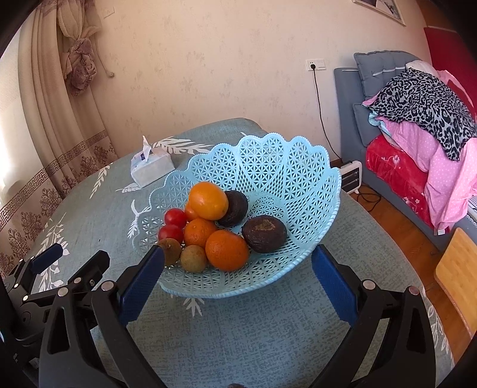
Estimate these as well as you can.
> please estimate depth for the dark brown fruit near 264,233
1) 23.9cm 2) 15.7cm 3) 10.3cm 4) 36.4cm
2
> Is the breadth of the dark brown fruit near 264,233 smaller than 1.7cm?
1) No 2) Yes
1
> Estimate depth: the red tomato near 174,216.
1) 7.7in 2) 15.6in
1
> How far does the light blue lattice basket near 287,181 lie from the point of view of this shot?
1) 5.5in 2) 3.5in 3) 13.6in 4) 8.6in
4
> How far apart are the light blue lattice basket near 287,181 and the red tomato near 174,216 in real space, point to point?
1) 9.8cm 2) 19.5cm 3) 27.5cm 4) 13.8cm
4
